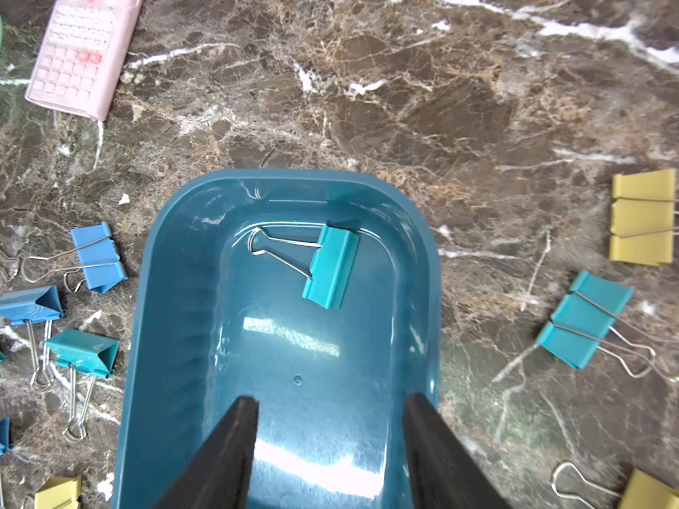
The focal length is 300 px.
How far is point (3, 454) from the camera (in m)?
0.250
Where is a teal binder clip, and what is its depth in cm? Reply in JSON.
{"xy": [327, 274], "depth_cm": 20.3}
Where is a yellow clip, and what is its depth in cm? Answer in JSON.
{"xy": [63, 491], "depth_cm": 23.0}
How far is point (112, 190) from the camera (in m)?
0.263
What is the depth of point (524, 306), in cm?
19.5
